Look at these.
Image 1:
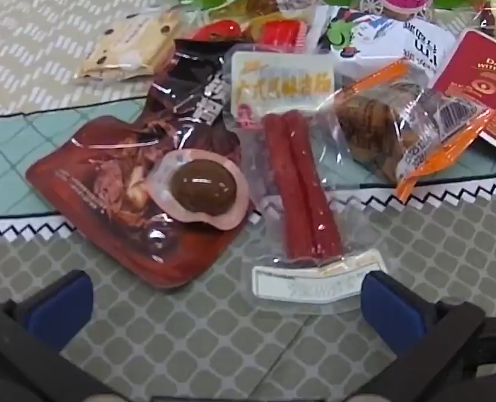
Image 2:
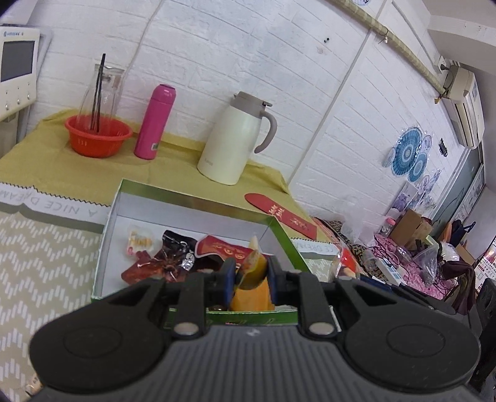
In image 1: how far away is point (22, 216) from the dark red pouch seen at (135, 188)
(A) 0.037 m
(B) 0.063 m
B
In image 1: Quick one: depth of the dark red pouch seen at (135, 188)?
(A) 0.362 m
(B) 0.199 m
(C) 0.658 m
B
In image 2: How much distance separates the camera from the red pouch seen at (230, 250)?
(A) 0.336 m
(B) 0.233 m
A
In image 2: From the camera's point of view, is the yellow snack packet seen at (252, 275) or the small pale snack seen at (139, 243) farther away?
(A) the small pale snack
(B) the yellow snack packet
A
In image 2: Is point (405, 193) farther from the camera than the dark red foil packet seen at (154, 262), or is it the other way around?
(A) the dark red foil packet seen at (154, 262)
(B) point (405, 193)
B
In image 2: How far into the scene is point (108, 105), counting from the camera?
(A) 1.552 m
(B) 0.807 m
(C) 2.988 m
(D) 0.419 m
D
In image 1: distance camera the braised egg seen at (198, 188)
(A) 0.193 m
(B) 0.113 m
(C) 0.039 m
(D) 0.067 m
A
